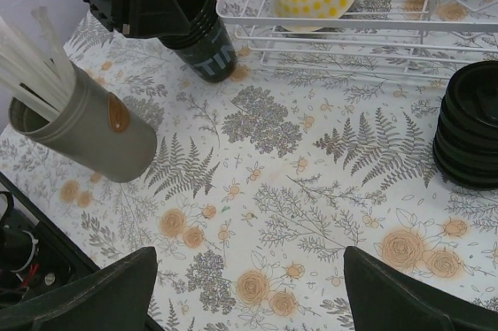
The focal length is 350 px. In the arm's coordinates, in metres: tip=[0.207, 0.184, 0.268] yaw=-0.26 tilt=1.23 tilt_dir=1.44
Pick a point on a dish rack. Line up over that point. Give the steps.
Dish rack: pixel (408, 36)
Going straight down, the gripper lands at: (335, 302)
Offset right in the image ≈ 0.116 m
Offset up in the image ≈ 0.316 m
Image right, in the arm's axes = (cos(yaw), sin(yaw)) = (cos(-0.26), sin(-0.26)) = (0.966, -0.257)
Image up, in the arm's axes = (-sin(yaw), cos(yaw)) = (0.257, 0.966)
Move = offset right × image right + offset up × image up = 0.116 × (0.966, -0.257) + 0.316 × (0.257, 0.966) = (0.193, 0.275) m
New position = tip + move = (0.207, 0.184) + (0.193, 0.275) = (0.400, 0.459) m
Distance to move = √(0.193² + 0.275²) = 0.336 m
Lined up before moving (within 0.02 m)? 0.336 ≥ 0.02, so no
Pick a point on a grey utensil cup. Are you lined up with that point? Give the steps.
Grey utensil cup: pixel (95, 132)
Going straight down, the gripper lands at: (335, 302)
Offset right in the image ≈ -0.260 m
Offset up in the image ≈ 0.201 m
Image right, in the arm's axes = (cos(yaw), sin(yaw)) = (cos(-0.26), sin(-0.26)) = (0.966, -0.257)
Image up, in the arm's axes = (-sin(yaw), cos(yaw)) = (0.257, 0.966)
Move = offset right × image right + offset up × image up = -0.260 × (0.966, -0.257) + 0.201 × (0.257, 0.966) = (-0.200, 0.261) m
New position = tip + move = (0.207, 0.184) + (-0.200, 0.261) = (0.007, 0.445) m
Distance to move = √((-0.200)² + 0.261²) = 0.329 m
Lined up (within 0.02 m)? 0.329 ≥ 0.02, so no
